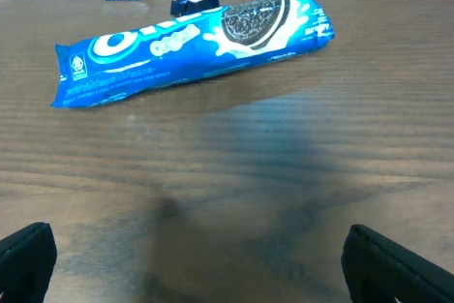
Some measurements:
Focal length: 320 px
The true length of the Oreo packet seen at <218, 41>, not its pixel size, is 17.0 centimeters.
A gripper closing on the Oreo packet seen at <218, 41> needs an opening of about 4.0 centimeters.
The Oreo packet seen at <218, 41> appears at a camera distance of 19.3 centimeters.
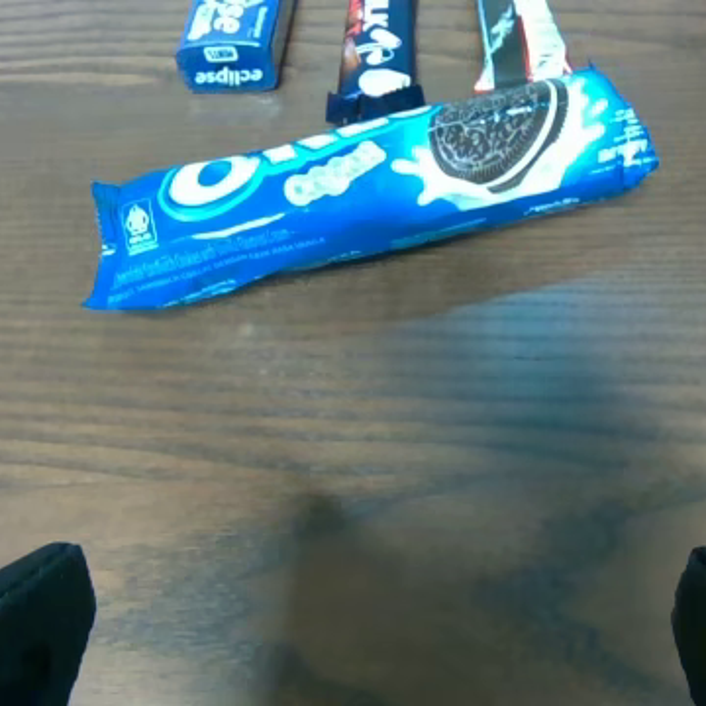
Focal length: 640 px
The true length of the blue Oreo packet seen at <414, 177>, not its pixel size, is 17.0 centimeters.
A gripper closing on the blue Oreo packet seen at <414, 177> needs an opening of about 4.1 centimeters.
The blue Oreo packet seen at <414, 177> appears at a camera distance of 19.2 centimeters.
